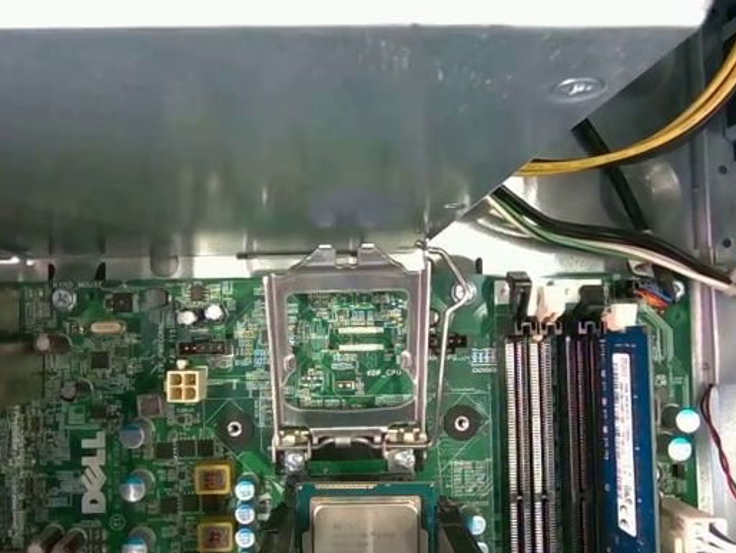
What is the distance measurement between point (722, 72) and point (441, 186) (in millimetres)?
89

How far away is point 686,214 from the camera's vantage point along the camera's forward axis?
0.21 meters

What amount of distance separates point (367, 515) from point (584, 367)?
0.09 metres

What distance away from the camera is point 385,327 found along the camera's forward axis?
0.625 ft

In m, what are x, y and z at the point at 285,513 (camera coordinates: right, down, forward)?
(-0.022, 0.063, 0.147)

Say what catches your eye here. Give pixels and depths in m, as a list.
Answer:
- grey metal housing (234,129): 0.074 m

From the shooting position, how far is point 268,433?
0.18m

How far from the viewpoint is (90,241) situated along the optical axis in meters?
0.16

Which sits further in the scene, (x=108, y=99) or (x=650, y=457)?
(x=650, y=457)

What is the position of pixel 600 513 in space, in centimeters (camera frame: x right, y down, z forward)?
(7.5, 7.7, 18.3)

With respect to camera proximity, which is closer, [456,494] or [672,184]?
[456,494]

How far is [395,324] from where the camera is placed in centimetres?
19.1

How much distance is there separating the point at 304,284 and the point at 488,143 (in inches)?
3.59

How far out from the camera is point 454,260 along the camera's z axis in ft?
0.67

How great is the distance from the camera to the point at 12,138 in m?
0.07

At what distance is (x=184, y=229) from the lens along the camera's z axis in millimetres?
144

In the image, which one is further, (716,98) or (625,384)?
(625,384)

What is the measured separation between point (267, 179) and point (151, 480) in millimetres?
127
